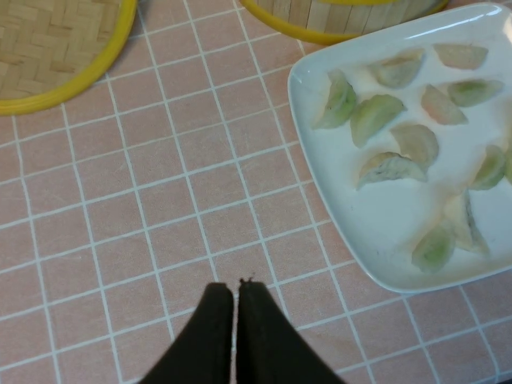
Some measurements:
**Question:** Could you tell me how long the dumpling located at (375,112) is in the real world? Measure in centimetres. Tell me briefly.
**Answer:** I make the dumpling located at (375,112) about 4.8 centimetres.

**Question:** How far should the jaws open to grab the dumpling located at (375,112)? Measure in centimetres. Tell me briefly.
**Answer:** Approximately 2.9 centimetres.

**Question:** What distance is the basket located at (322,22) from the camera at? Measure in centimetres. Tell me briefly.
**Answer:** Around 44.7 centimetres.

